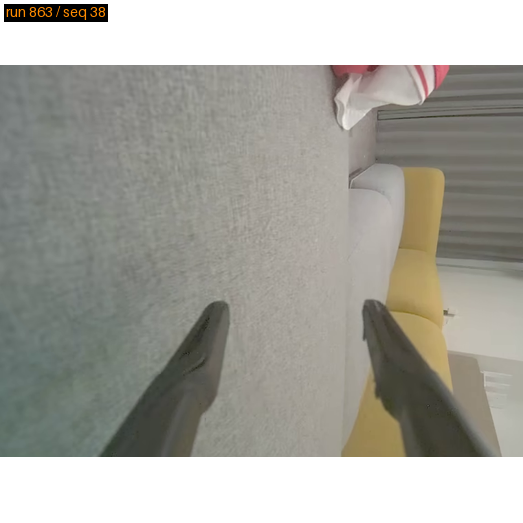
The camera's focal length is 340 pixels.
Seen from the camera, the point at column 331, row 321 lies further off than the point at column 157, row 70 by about 19 centimeters.
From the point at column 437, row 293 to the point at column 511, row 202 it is 194 centimeters.
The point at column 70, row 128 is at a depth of 8 centimeters.
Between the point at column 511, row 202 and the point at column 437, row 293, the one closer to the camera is the point at column 437, row 293.
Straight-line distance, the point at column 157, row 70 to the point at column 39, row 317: 7 centimeters.
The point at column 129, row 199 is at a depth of 10 centimeters.
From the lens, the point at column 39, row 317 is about 8 centimeters away.
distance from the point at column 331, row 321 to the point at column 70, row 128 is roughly 25 centimeters
